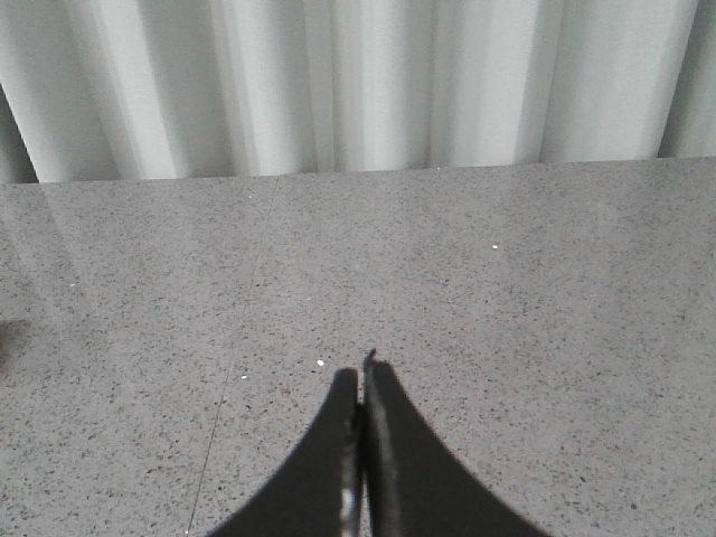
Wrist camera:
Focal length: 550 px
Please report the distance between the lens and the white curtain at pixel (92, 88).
Its depth is about 616 mm.
